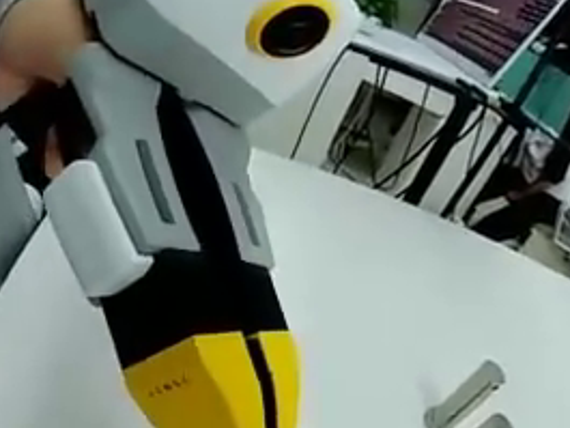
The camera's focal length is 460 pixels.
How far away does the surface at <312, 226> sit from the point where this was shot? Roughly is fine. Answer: roughly 44 cm
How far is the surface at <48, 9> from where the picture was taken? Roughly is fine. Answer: roughly 13 cm
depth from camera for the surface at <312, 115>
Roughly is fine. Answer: roughly 202 cm
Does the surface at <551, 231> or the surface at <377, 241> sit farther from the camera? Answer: the surface at <551, 231>
